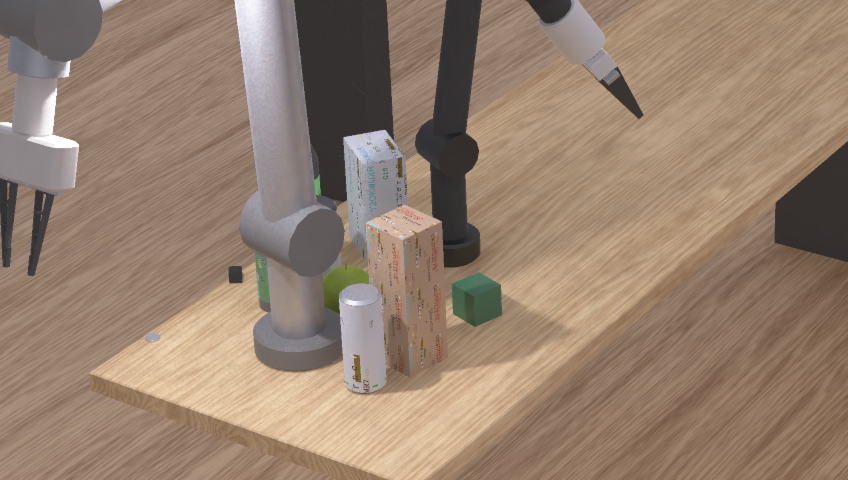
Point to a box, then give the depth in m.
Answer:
[409,287], 3.038 m

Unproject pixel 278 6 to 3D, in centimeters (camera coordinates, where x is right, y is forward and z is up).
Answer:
(-17.3, 290.3, 27.8)

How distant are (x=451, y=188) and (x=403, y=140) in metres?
2.068

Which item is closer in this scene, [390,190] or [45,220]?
[45,220]

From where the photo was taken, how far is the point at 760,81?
3.842 m

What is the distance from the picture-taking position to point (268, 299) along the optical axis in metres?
3.248

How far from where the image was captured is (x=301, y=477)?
4203 millimetres

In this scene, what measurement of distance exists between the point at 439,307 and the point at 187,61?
2816 millimetres

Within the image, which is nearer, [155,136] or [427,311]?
[427,311]

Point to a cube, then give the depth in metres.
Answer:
(476, 299), 3.185 metres

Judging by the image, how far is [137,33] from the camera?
596.1 cm

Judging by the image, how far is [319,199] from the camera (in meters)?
3.277

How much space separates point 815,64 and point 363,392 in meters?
1.184

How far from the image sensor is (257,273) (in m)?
3.245

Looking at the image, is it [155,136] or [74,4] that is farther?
[155,136]

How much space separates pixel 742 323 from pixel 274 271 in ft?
5.620

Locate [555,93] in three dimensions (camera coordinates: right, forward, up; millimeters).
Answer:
(207, 3835, 230)

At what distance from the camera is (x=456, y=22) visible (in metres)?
3.208

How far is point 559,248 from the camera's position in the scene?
11.099 feet
